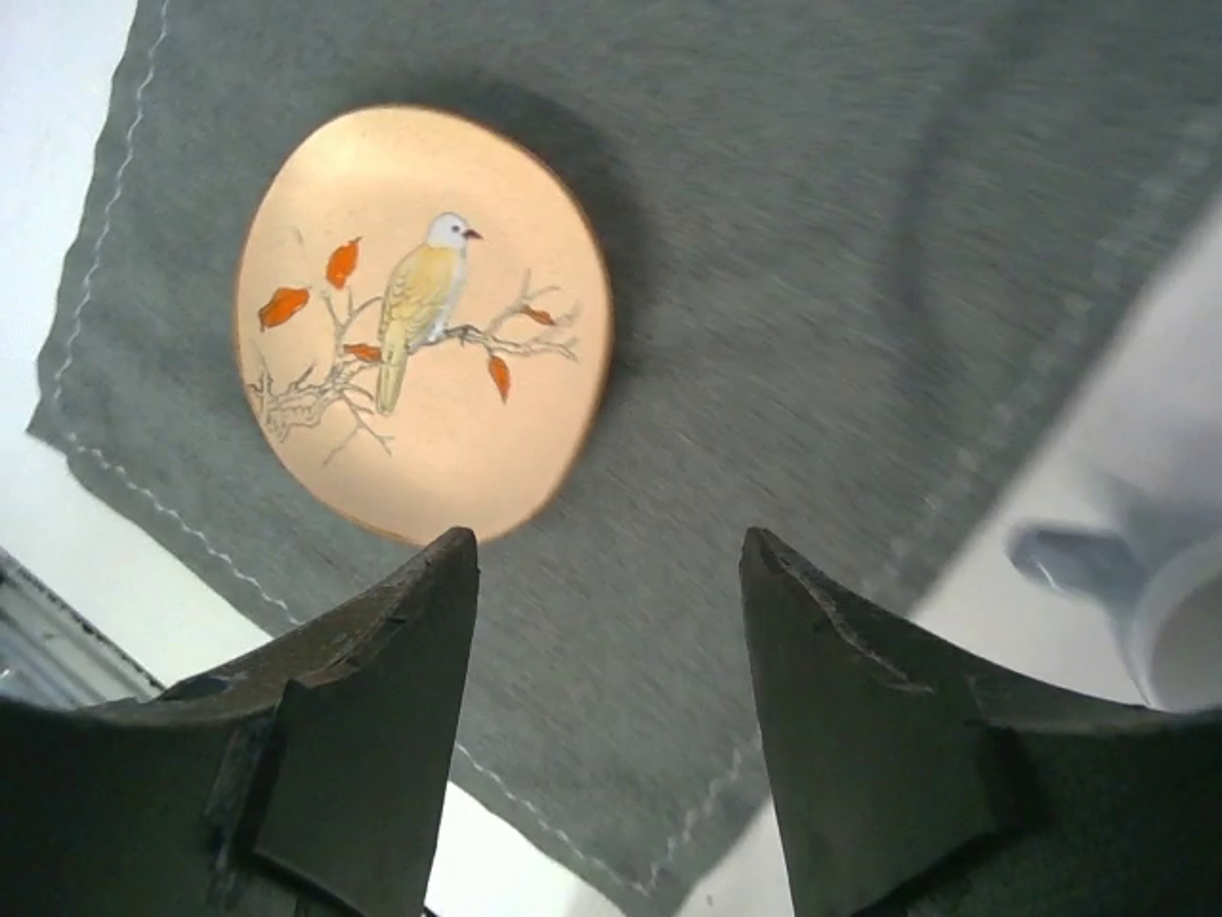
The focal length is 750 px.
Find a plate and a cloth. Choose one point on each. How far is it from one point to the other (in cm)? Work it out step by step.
Plate: pixel (424, 321), depth ≈ 35.6 cm
Cloth: pixel (802, 287), depth ≈ 30.3 cm
Difference in the image plane ≈ 16.7 cm
Depth difference = 35.6 − 30.3 = 5.3 cm
Distance = √(difference in the image plane² + depth difference²) = √(16.7² + 5.3²) = 17.5 cm
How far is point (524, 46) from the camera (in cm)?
32.5
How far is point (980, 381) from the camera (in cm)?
28.8
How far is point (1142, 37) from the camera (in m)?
0.252
